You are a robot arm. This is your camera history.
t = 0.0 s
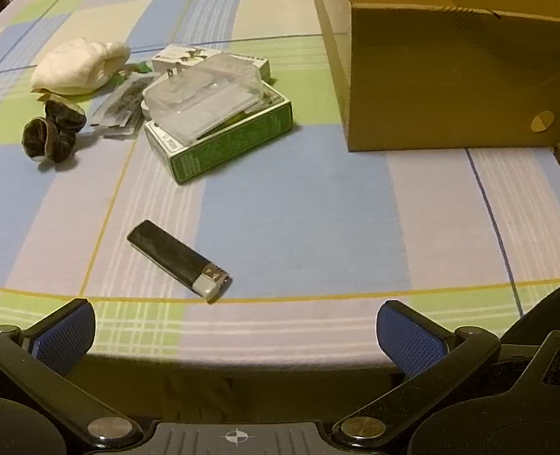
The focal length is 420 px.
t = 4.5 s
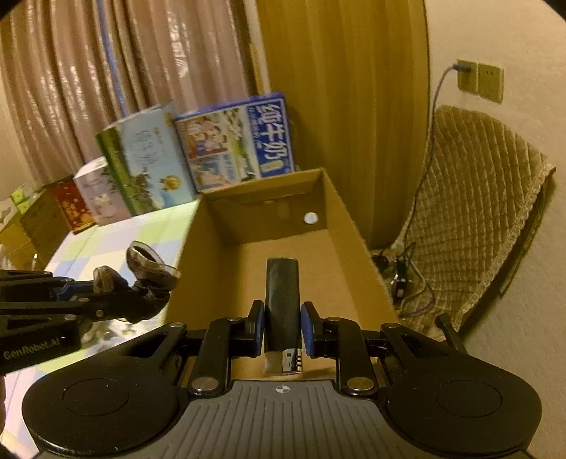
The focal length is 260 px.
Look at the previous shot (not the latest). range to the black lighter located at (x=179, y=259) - 28.4 centimeters.
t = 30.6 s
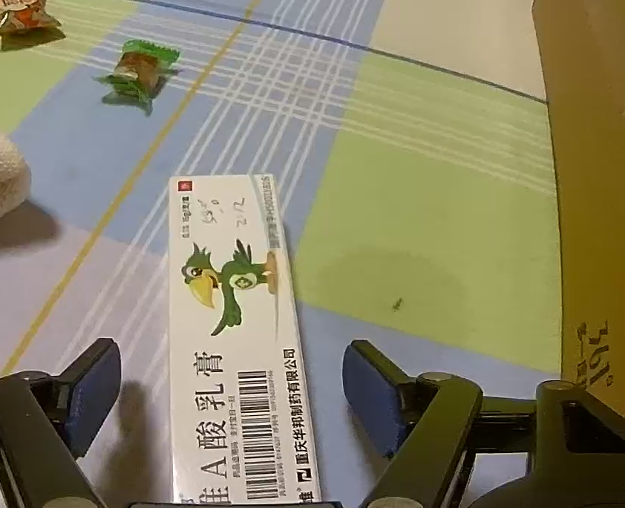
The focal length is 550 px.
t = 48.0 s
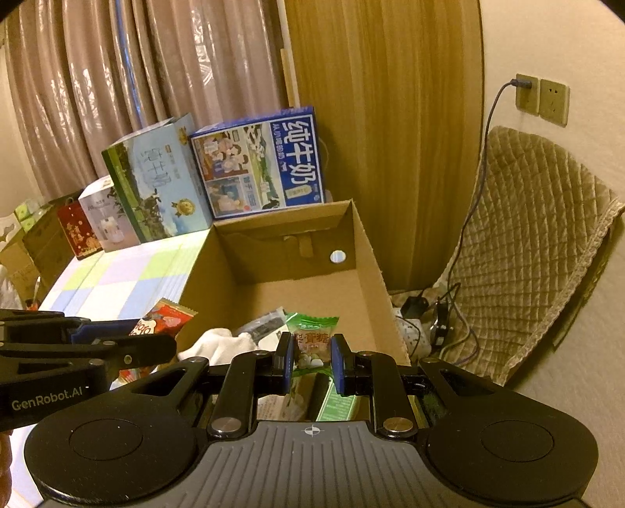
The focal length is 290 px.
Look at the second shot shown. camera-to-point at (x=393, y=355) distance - 7.1 centimeters.
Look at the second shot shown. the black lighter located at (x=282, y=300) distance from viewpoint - 13.8 centimeters.
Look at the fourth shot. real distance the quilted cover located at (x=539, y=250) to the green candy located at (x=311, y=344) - 56.7 centimeters.
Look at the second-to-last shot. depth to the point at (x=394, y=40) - 31.7 centimeters.
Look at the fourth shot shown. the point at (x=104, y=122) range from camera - 118.6 centimeters.
